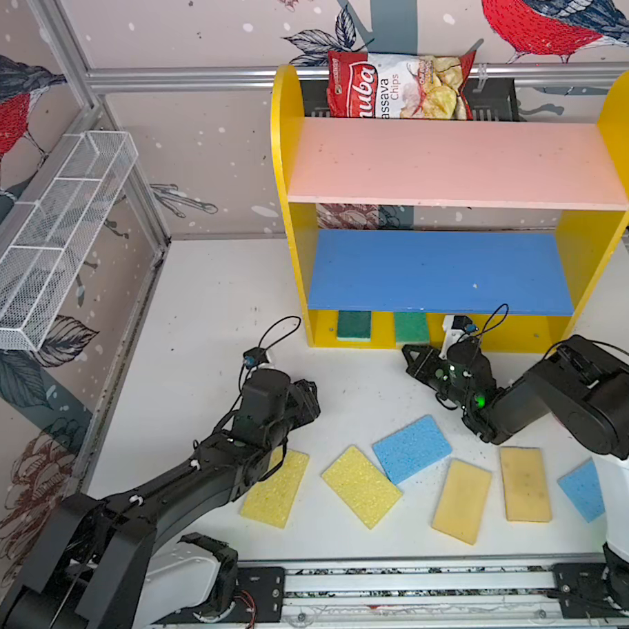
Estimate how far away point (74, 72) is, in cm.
91.3
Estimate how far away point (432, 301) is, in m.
0.915
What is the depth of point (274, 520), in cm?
80.8
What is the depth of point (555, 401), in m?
0.577
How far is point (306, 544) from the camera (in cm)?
80.1
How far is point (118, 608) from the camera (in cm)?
42.0
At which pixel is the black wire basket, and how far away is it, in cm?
(487, 98), 92.8 cm
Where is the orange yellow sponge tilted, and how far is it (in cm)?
(459, 513), 81.6 cm
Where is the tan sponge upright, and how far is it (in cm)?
(524, 490), 83.7 cm
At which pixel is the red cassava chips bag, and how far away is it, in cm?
(363, 85), 87.5 cm
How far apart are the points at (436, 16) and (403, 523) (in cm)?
87.3
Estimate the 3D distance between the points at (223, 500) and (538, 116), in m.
0.912
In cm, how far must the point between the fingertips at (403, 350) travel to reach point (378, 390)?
9.4
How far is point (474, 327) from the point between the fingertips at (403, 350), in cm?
15.7
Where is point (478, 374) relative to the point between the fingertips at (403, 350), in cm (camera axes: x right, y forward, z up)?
10.5, -21.2, -0.6
